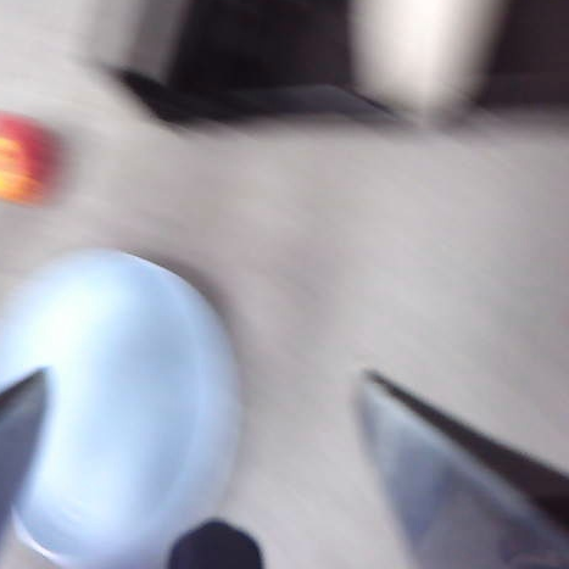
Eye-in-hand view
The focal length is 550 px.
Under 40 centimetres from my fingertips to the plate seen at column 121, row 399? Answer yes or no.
Yes
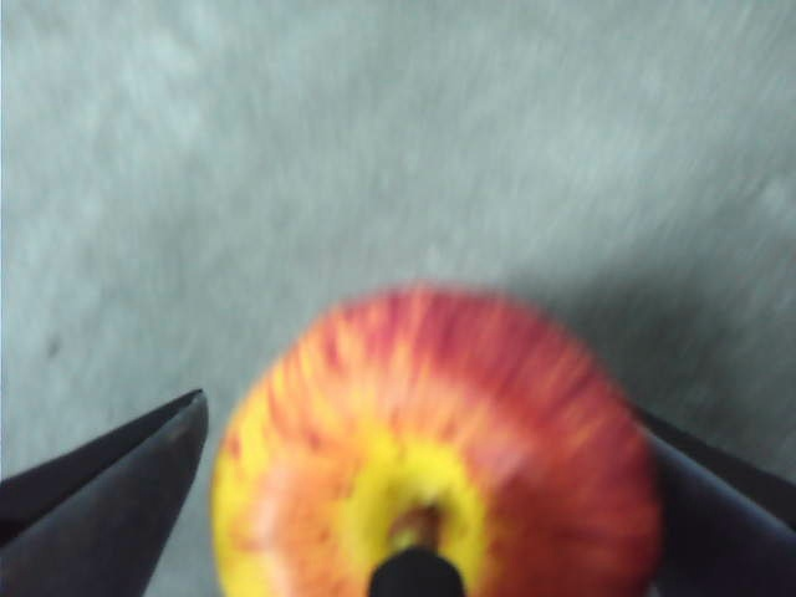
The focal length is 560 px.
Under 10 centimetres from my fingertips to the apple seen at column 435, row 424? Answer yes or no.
Yes
